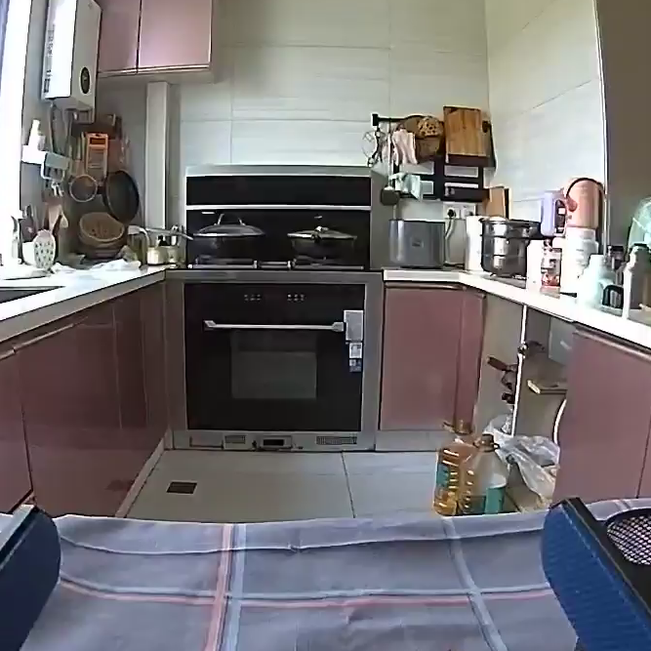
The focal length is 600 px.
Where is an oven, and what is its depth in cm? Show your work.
Location: (281, 351)
Opposite edges: (183, 359), (380, 360)
Size in the image = √((380 − 183)² + (360 − 359)²) = 197 px
Real size ≈ 83.9 cm
Distance = focal length × real size / size in the image = 600 × 83.9 / 197 = 255.5 cm
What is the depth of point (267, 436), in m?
2.614
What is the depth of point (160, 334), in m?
2.470
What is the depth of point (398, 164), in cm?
290.2
